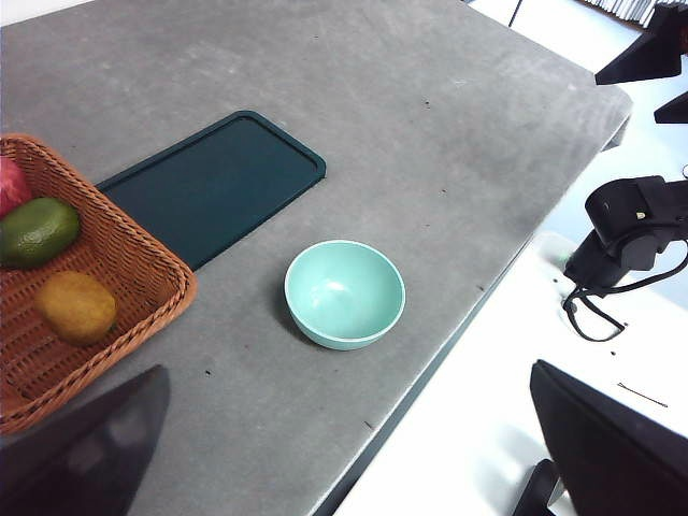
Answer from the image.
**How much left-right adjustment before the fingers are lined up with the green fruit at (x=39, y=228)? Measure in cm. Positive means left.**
29.2

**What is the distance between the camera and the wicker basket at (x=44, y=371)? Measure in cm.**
42.7

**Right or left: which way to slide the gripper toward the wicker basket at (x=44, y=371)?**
left

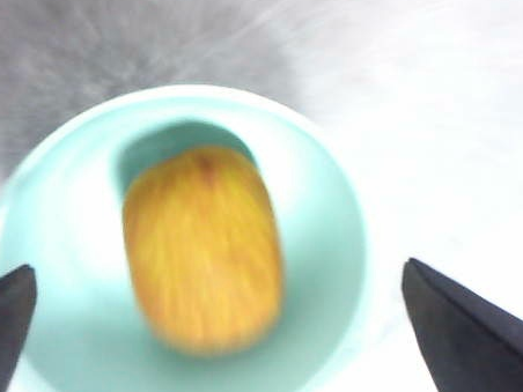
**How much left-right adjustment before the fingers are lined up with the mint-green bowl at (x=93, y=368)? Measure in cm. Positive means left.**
4.7

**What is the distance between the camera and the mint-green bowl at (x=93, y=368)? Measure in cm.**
18.8

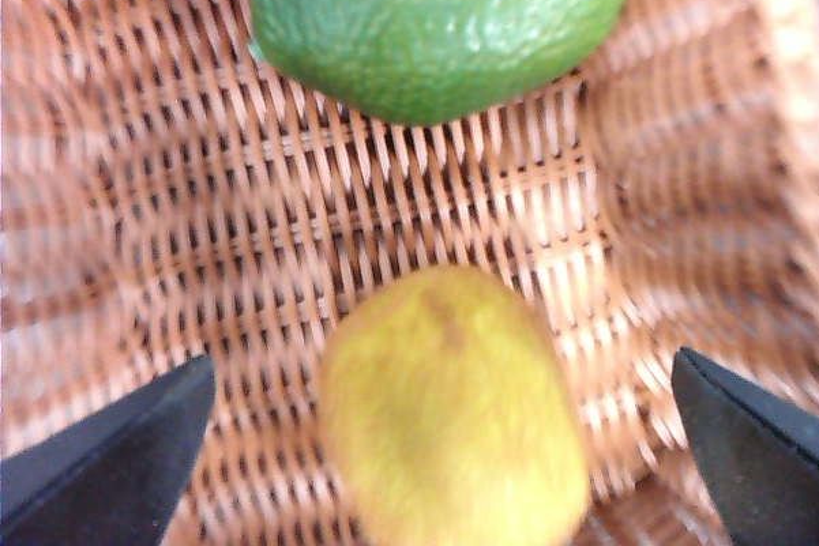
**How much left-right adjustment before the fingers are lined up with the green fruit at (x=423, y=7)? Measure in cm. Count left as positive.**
0.6

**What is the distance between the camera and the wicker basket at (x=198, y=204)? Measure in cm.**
17.1

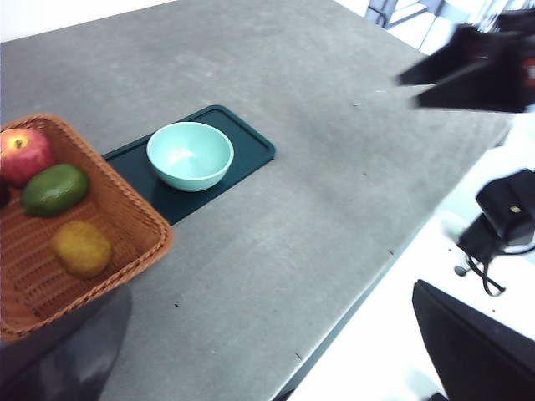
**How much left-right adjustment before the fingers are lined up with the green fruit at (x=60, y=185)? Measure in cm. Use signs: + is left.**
26.5

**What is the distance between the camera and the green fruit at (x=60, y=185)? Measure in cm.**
47.2

